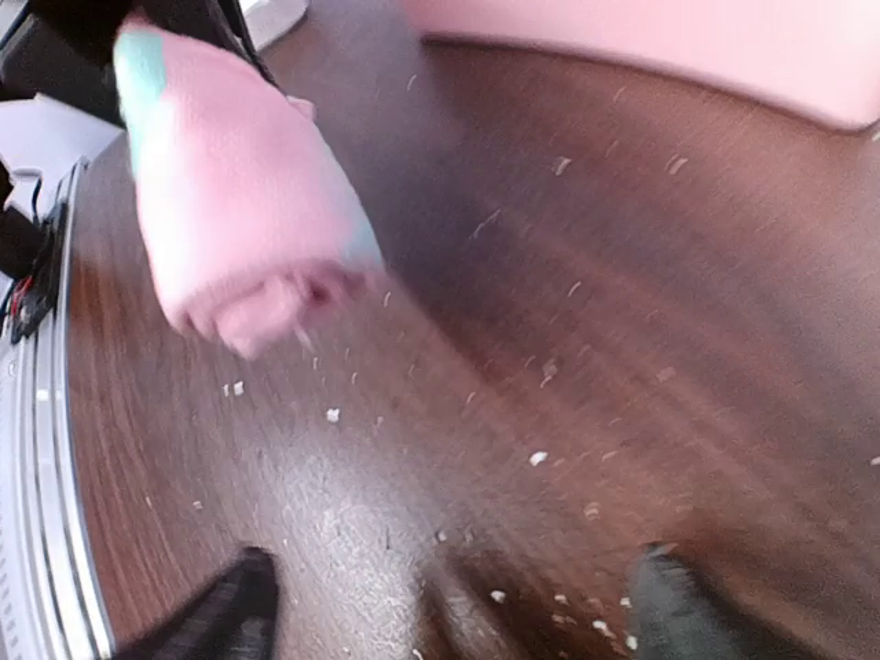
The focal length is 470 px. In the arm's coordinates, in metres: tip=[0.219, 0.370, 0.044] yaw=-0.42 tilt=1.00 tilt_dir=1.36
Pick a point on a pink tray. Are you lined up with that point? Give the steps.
Pink tray: at (805, 55)
Going straight down, the gripper lands at: (488, 577)
Gap right in the image ≈ 0.155 m
Gap up in the image ≈ 0.155 m
Image right, in the arm's axes = (cos(yaw), sin(yaw)) = (cos(-0.42), sin(-0.42)) = (0.913, -0.408)
Image up, in the arm's axes = (-sin(yaw), cos(yaw)) = (0.408, 0.913)
Move = gap right × image right + gap up × image up = 0.155 × (0.913, -0.408) + 0.155 × (0.408, 0.913) = (0.205, 0.078) m
Goal = tip + move = (0.219, 0.370) + (0.205, 0.078) = (0.424, 0.448) m
Distance to move = √(0.205² + 0.078²) = 0.219 m
Lined up (within 0.02 m)? 0.219 ≥ 0.02, so no
